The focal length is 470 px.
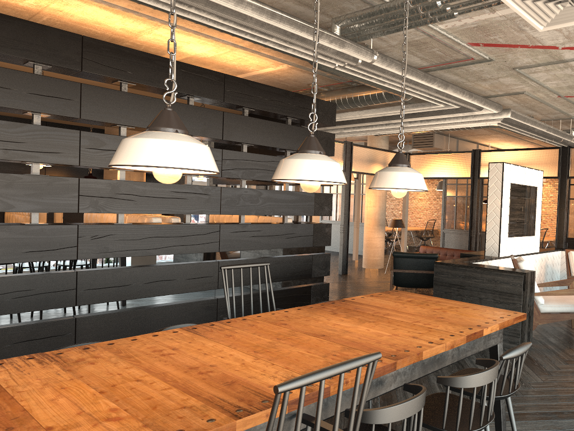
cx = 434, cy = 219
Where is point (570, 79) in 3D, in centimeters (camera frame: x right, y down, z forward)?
(166, -173, 572)

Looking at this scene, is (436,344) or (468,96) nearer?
(436,344)

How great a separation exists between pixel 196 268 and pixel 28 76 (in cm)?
205

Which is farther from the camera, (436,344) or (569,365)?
(569,365)

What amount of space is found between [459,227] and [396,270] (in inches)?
191

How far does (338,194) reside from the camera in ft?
46.5

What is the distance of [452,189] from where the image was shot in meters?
11.7

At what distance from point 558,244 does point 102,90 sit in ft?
24.3

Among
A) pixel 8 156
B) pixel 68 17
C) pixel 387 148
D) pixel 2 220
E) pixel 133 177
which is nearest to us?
pixel 8 156

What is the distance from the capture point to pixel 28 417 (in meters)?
1.38

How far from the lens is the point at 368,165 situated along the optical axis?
33.4ft

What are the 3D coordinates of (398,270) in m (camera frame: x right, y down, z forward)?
(-0.54, 0.75, 6.92)

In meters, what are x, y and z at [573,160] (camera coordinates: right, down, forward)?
(2.61, -1.12, 8.83)

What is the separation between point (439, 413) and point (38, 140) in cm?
372

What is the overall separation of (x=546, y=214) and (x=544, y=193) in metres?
0.64

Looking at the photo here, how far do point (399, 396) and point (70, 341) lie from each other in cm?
276

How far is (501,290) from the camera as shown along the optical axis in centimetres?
499

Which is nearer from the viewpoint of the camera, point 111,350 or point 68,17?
point 111,350

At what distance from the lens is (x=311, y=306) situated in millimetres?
3012

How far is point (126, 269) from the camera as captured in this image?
414 centimetres

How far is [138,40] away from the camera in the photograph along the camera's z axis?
16.2 ft

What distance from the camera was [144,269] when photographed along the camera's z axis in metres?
4.27

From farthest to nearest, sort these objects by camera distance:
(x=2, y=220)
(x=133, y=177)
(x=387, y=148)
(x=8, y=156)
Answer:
(x=387, y=148)
(x=2, y=220)
(x=133, y=177)
(x=8, y=156)
